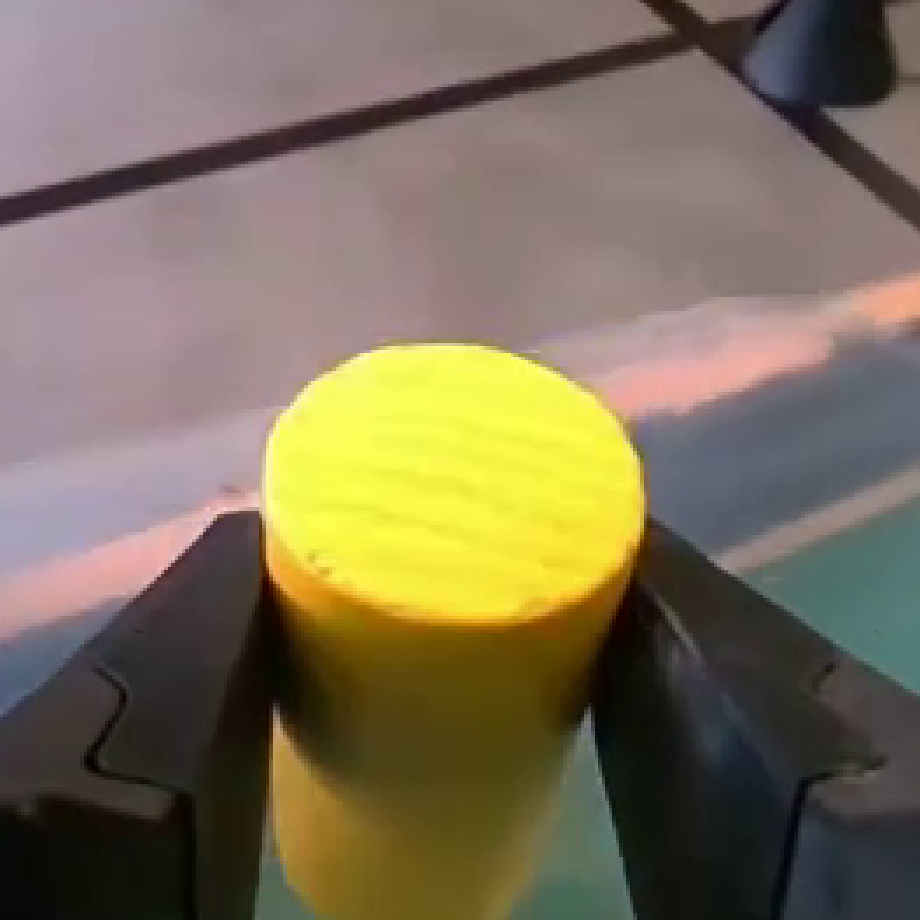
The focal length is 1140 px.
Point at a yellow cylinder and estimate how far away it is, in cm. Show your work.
Pixel: (449, 613)
Opposite edges: (292, 648), (599, 648)
Span in pixels = 599 - 292 = 307 px
True span ≈ 2.5 cm
Distance = focal length * true span / span in pixels = 1140 * 2.5 / 307 = 9.3 cm
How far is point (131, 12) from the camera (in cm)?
210.8
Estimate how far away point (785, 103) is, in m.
1.819
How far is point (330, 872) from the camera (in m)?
0.115
